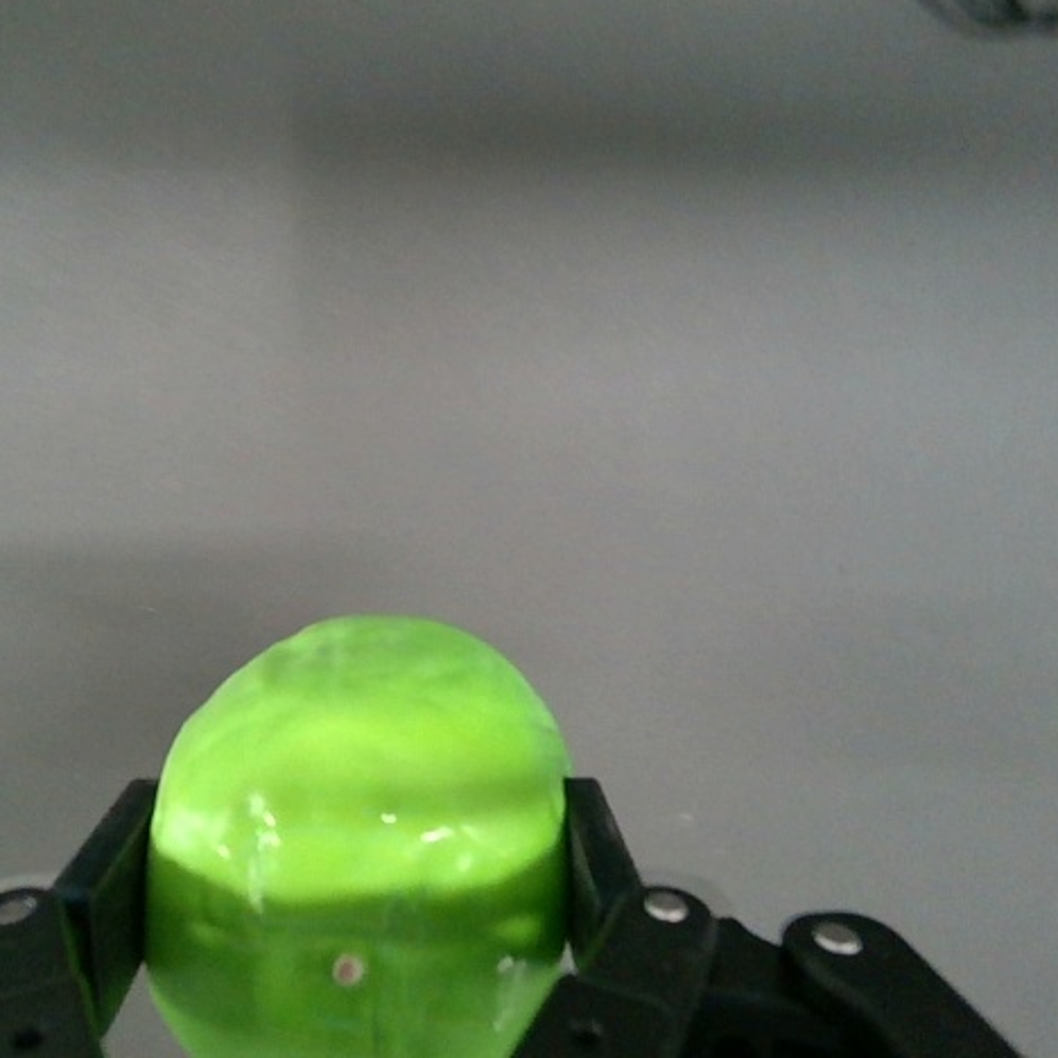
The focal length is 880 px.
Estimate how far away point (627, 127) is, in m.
0.40
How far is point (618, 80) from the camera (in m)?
0.39
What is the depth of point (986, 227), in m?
0.40
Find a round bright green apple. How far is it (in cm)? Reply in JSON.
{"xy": [356, 871], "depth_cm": 11.3}
